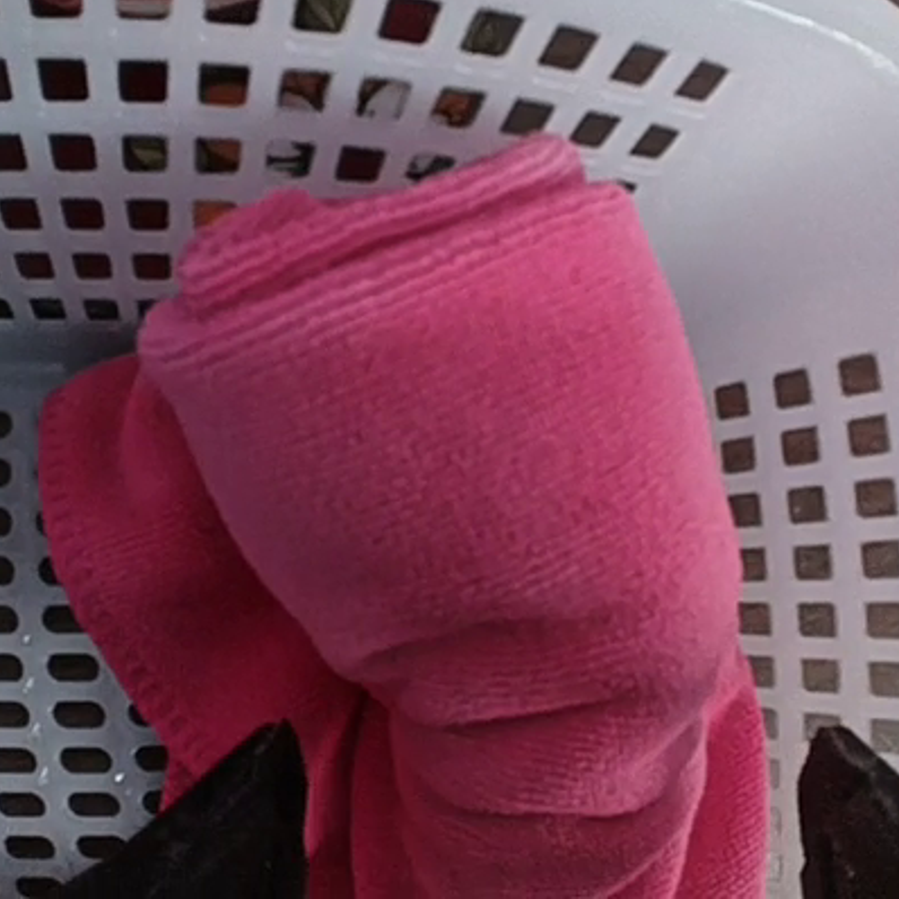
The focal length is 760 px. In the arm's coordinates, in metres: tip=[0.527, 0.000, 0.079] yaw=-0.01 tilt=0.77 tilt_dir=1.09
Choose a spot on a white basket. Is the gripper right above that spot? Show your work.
White basket: pixel (834, 204)
Spot straight below the gripper: (553, 774)
Gap right in the image ≈ 0.038 m
Gap up in the image ≈ 0.081 m
Image right, in the arm's axes = (cos(yaw), sin(yaw)) = (cos(-0.01), sin(-0.01)) = (1.000, -0.010)
Image up, in the arm's axes = (-sin(yaw), cos(yaw)) = (0.010, 1.000)
Move = gap right * image right + gap up * image up = 0.038 * (1.000, -0.010) + 0.081 * (0.010, 1.000) = (0.039, 0.081) m
New position = tip + move = (0.527, 0.000) + (0.039, 0.081) = (0.566, 0.081) m
Length of the move = sqrt(0.039^2 + 0.081^2) = 0.090 m
Lined up (within 0.02 m)? 0.090 >= 0.02, so no
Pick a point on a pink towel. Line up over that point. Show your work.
Pink towel: pixel (428, 396)
Spot straight below the gripper: (553, 774)
Gap right in the image ≈ -0.023 m
Gap up in the image ≈ 0.047 m
Image right, in the arm's axes = (cos(yaw), sin(yaw)) = (cos(-0.01), sin(-0.01)) = (1.000, -0.010)
Image up, in the arm's axes = (-sin(yaw), cos(yaw)) = (0.010, 1.000)
Move = gap right * image right + gap up * image up = -0.023 * (1.000, -0.010) + 0.047 * (0.010, 1.000) = (-0.023, 0.047) m
New position = tip + move = (0.527, 0.000) + (-0.023, 0.047) = (0.504, 0.047) m
Length of the move = sqrt((-0.023)^2 + 0.047^2) = 0.052 m
Already lined up (within 0.02 m)? 0.052 >= 0.02, so no
